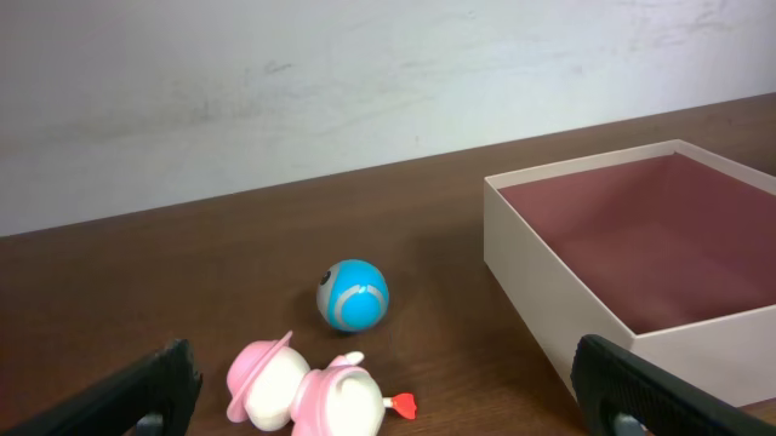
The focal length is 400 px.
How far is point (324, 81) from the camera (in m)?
0.56
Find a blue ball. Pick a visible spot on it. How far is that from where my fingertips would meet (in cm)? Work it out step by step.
Where the fingertips would meet: pixel (385, 358), depth ≈ 9.5 cm
Blue ball: pixel (354, 298), depth ≈ 30.3 cm
Ahead = object depth - fingertip depth = 30.3 - 9.5 = 20.8 cm
Right of the fingertips ≈ -2.6 cm
Down from the fingertips ≈ 2.7 cm
Straight-line distance = sqrt(ahead^2 + right^2 + down^2) = sqrt(20.8^2 + (-2.6)^2 + 2.7^2) = 21.1 cm
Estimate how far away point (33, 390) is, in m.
0.33
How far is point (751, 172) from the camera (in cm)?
29.3
